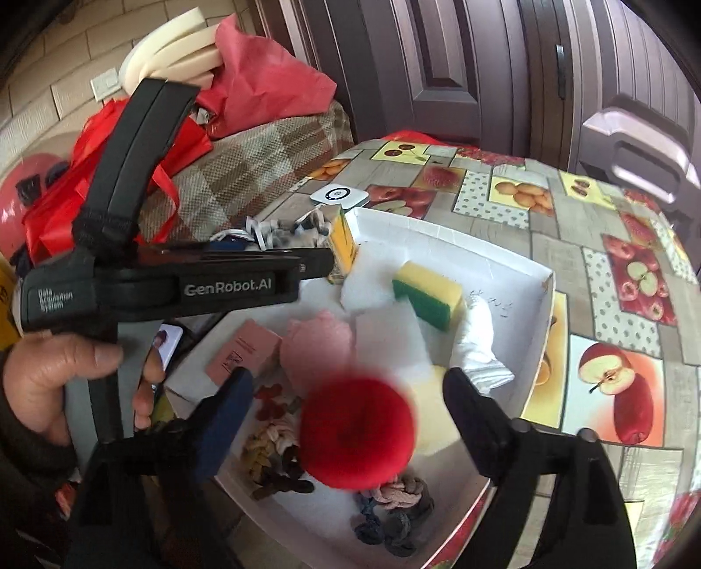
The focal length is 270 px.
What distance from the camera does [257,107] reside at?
18.40 inches

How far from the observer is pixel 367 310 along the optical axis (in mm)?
247

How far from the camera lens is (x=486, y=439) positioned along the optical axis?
69mm

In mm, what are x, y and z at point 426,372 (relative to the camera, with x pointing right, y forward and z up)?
(49, 158, -47)

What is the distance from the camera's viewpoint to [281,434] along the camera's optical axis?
179 millimetres

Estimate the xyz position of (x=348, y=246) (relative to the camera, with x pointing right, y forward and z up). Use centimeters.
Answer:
(0.1, 27.8, 5.1)

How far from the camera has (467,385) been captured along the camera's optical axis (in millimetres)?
92

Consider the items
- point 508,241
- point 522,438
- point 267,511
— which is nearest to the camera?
point 522,438

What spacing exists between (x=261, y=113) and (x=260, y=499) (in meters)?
0.666

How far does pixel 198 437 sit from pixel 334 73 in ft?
2.811

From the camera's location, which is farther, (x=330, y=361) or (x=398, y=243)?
(x=398, y=243)

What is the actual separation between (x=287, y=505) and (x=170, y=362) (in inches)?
8.63

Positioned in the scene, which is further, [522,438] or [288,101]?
[288,101]

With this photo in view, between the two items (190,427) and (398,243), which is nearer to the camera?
(190,427)

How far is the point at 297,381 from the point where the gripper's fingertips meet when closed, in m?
0.082

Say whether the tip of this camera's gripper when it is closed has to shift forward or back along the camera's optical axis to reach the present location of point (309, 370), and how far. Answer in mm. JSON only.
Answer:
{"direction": "forward", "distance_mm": 63}

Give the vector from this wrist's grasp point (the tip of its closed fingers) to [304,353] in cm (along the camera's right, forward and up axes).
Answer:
(-3.4, 7.1, -0.7)

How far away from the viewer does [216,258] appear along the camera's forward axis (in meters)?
0.089

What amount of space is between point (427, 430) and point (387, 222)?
235 millimetres

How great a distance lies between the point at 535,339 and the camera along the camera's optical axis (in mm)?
189

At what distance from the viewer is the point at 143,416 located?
4.12 inches

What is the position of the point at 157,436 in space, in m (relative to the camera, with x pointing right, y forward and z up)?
(-0.063, 0.063, -0.046)

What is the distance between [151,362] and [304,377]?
4.41 inches

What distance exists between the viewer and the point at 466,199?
1.235 ft

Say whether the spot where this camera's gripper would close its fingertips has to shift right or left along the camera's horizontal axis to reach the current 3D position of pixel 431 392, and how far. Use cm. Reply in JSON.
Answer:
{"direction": "right", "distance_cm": 5.7}

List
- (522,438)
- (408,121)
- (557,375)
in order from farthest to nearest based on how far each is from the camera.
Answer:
1. (408,121)
2. (557,375)
3. (522,438)

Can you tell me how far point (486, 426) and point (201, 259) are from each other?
11.2 cm
